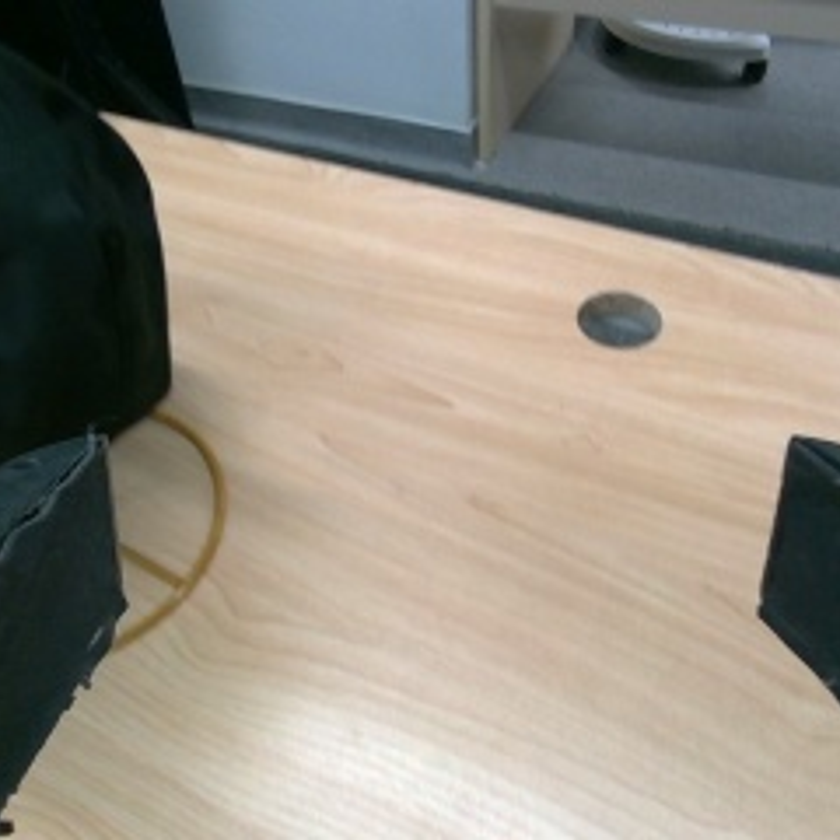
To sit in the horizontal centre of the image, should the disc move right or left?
Left
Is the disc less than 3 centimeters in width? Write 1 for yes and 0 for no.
0
